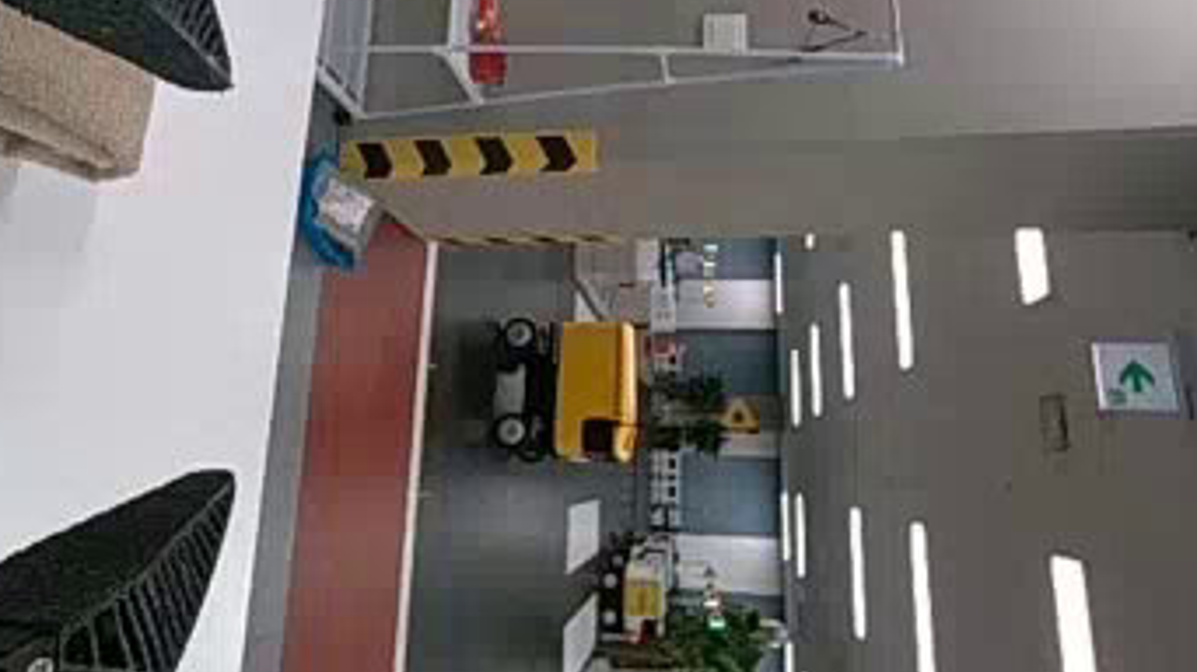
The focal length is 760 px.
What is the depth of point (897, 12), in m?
1.858
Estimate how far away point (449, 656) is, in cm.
342.6
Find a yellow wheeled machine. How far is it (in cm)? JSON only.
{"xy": [565, 362], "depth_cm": 414.6}
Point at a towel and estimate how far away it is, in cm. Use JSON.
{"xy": [5, 82], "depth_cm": 26.5}
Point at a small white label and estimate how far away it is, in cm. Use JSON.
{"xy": [1135, 379], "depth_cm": 256.1}
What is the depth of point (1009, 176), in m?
2.177
